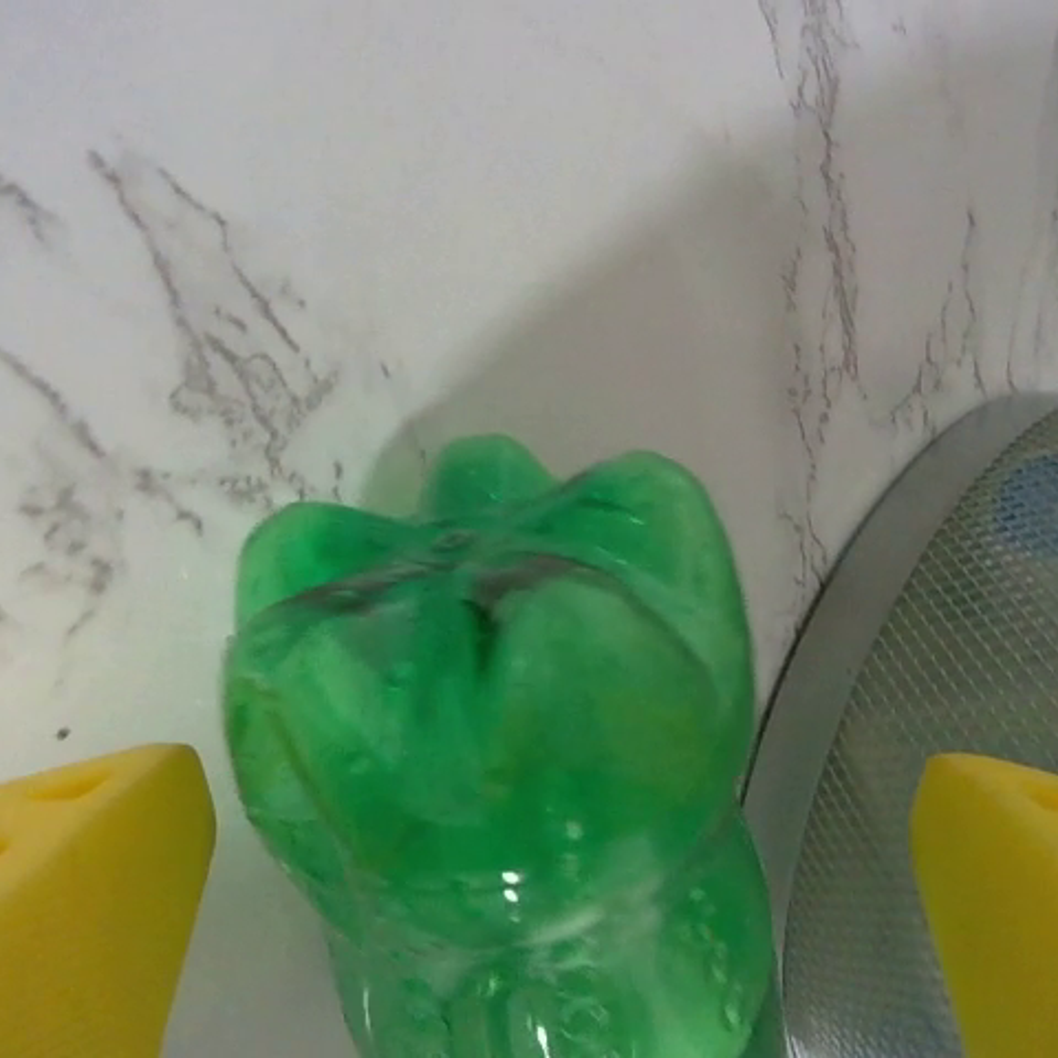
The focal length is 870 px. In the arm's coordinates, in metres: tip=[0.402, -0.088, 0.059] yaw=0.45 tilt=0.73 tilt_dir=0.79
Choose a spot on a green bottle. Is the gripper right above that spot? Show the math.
Green bottle: pixel (490, 693)
Spot straight below the gripper: (561, 794)
Offset right in the image ~ -0.014 m
Offset up in the image ~ 0.020 m
Image right, in the arm's axes = (cos(yaw), sin(yaw)) = (cos(0.45), sin(0.45)) = (0.900, 0.435)
Image up, in the arm's axes = (-sin(yaw), cos(yaw)) = (-0.435, 0.900)
Move = offset right * image right + offset up * image up = -0.014 * (0.900, 0.435) + 0.020 * (-0.435, 0.900) = (-0.021, 0.012) m
Goal = tip + move = (0.402, -0.088) + (-0.021, 0.012) = (0.381, -0.076) m
Distance to move = sqrt((-0.021)**2 + 0.012**2) = 0.024 m
Lined up (within 0.02 m)? 0.024 >= 0.02, so no
